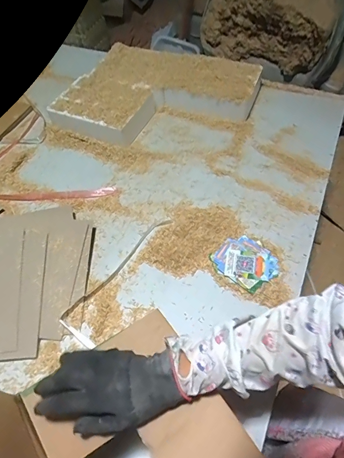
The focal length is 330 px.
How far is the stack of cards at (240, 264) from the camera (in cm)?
66.7
